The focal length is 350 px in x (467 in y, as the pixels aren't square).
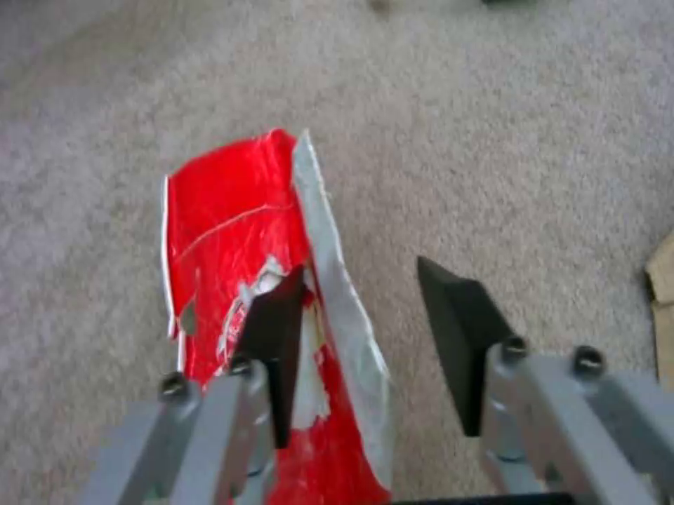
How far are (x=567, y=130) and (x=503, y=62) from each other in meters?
0.059

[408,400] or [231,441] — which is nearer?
[231,441]

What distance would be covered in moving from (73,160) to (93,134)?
0.057 feet

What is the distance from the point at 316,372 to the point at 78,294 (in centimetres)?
13.7

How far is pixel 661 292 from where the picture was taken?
173 millimetres

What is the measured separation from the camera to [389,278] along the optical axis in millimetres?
184

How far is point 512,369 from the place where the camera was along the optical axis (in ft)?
0.235

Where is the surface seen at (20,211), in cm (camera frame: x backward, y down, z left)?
(-19.6, -1.7, 18.1)

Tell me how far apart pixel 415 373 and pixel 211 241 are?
10.5cm

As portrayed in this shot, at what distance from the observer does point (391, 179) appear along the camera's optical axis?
20.9 centimetres

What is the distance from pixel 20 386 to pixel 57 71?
17.0 centimetres

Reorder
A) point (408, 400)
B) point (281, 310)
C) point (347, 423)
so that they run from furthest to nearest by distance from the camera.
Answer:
1. point (408, 400)
2. point (347, 423)
3. point (281, 310)

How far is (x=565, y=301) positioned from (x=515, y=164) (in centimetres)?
7.1

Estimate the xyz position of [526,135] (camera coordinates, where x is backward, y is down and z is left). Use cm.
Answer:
(-22.5, -5.7, -12.5)

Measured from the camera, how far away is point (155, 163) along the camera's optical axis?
210 mm

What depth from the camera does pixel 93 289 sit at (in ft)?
0.584

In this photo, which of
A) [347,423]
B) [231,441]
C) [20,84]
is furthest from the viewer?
[20,84]

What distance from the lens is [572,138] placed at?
225mm

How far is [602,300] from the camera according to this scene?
0.181 m

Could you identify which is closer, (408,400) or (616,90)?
(408,400)

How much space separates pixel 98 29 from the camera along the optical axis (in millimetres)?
259

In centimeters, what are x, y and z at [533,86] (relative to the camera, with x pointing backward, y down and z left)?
(-24.3, -8.7, -14.0)

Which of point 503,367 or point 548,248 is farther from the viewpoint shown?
point 548,248
